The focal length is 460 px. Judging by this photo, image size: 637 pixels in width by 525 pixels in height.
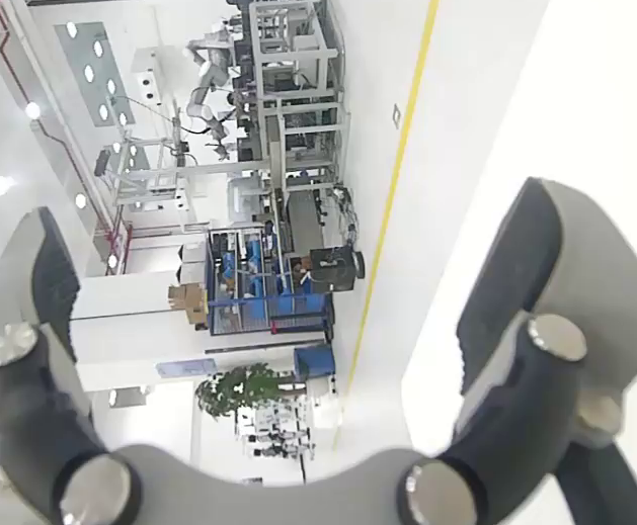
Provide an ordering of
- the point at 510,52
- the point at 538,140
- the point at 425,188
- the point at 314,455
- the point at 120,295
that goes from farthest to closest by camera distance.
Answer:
the point at 314,455 > the point at 120,295 > the point at 425,188 > the point at 510,52 > the point at 538,140

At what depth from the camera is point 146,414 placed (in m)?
7.042

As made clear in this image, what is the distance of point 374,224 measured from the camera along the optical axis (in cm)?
359.9

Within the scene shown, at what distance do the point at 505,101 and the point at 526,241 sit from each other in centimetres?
173.3

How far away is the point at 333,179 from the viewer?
4.539 meters

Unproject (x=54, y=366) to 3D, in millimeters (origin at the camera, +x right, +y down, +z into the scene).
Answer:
(-48, 18, 81)

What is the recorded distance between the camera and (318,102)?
161.99 inches

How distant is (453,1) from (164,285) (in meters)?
4.831

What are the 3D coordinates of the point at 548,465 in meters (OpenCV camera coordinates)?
(0.031, 0.027, 0.073)

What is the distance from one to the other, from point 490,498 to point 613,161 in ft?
0.994

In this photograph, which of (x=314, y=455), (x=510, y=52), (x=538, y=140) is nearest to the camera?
(x=538, y=140)

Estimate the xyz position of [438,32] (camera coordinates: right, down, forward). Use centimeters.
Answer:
(56.2, -109.4, 202.5)

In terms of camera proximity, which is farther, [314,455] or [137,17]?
[314,455]

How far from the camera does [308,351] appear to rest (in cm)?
580.3

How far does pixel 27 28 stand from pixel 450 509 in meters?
7.087

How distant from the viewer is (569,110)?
32.8 centimetres

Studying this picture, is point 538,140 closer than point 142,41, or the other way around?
point 538,140

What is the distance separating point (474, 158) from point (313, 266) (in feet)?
8.112

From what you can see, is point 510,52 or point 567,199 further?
point 510,52

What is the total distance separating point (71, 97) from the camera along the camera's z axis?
5.968 meters

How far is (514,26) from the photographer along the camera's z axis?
1455 millimetres

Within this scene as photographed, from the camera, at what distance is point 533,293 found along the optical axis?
0.294 ft

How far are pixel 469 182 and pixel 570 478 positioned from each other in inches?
79.77
